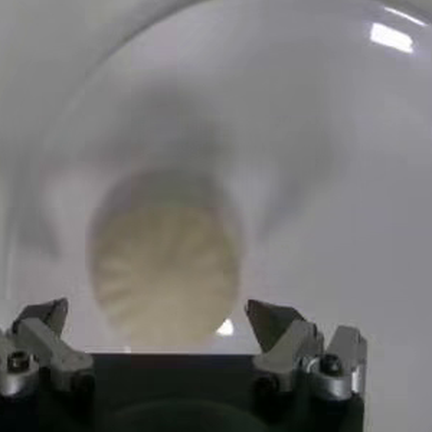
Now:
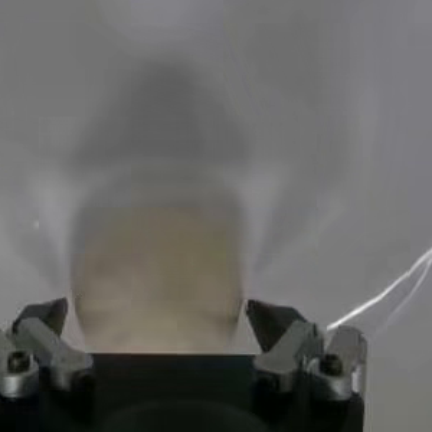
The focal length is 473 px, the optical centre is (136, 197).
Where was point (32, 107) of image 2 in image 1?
[179, 287]
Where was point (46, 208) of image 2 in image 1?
hidden
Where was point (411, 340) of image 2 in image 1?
out of view
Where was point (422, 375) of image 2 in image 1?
out of view
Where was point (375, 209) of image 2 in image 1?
out of view
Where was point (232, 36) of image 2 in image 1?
[344, 228]
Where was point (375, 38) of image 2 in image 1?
out of view
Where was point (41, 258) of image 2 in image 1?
hidden
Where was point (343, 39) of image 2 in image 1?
out of view
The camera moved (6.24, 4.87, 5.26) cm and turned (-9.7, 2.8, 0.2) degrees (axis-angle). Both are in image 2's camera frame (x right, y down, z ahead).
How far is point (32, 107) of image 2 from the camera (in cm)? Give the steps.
Same point in image 1: (179, 287)
Lens distortion: small
With the camera's turn undone = (179, 287) rotated by (9.7, -2.8, -0.2) degrees = (155, 206)
Parallax in x = 155 - 32 = 123 px
Pixels from centre = 155 - 136 = 19 px
Depth = (focal length · move right - pixels from centre · move ahead) / parallax = (473 · 6.24 - 19 · 5.26) / 123 = (2951.52 - 99.94) / 123 = 2851.58 / 123 = 23.2 cm
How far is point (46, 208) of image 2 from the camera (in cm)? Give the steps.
Same point in image 1: hidden, so can't triangulate
Estimated depth ≈ 23.8 cm
